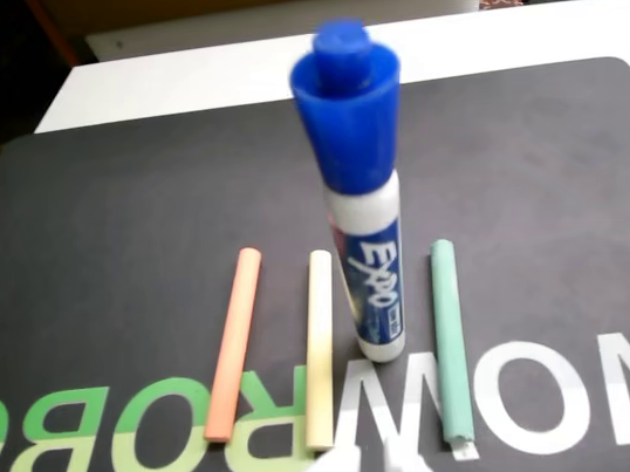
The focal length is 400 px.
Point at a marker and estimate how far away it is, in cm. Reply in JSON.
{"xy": [367, 259], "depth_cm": 9.9}
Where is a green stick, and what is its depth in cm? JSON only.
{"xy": [452, 342], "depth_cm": 14.9}
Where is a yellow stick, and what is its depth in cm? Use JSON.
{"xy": [320, 347], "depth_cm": 15.4}
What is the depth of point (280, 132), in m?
0.239
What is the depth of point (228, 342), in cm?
15.8
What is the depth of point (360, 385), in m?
0.153
